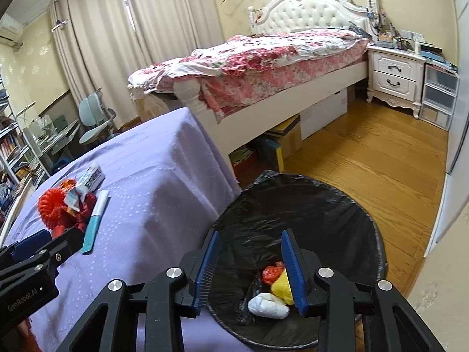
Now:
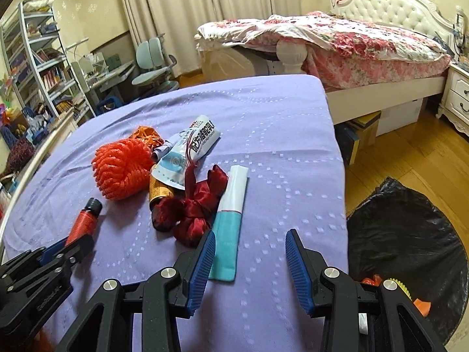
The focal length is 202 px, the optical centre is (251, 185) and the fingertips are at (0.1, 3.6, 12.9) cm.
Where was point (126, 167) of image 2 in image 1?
[52, 205]
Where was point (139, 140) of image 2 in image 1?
[60, 188]
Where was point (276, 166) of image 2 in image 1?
[125, 185]
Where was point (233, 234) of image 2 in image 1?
[93, 228]
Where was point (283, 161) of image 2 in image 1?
[130, 180]
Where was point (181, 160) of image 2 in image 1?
[80, 194]
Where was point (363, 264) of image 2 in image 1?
[259, 254]
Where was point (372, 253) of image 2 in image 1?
[266, 242]
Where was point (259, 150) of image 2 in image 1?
[121, 178]
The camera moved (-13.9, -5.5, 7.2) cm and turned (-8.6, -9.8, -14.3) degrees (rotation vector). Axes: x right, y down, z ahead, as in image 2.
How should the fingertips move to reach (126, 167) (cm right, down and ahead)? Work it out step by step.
In image 1: (52, 205)
Lens distortion: too large to triangulate
Depth by eye ≈ 15.9 cm
Right of the camera ≈ -11.4 cm
Down from the camera ≈ -1.7 cm
From the fingertips = (right, down, depth) - fingertips = (-11.4, -1.7, 15.9) - (0.1, 3.6, 12.9) = (-11.5, -5.3, 3.0) cm
Between the fingers? no
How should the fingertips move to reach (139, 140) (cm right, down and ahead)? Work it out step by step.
In image 1: (60, 188)
Lens distortion: too large to triangulate
Depth by eye ≈ 17.5 cm
Right of the camera ≈ -11.1 cm
Down from the camera ≈ -4.4 cm
From the fingertips = (right, down, depth) - fingertips = (-11.1, -4.4, 17.5) - (0.1, 3.6, 12.9) = (-11.2, -8.0, 4.6) cm
Between the fingers? no
